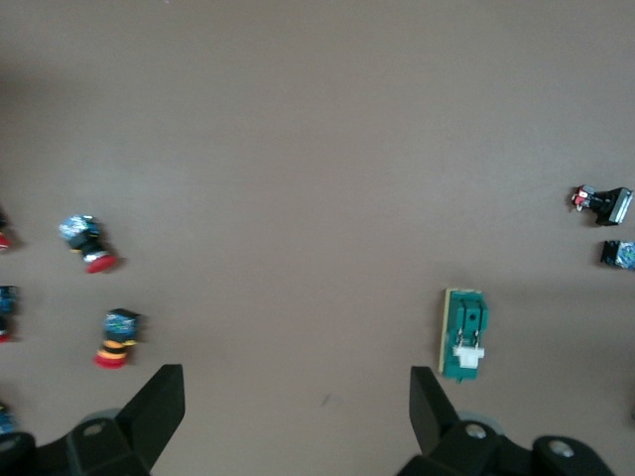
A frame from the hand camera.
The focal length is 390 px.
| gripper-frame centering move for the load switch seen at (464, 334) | right by 20.3 cm / down by 9.2 cm |
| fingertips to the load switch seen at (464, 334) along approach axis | 34.2 cm |
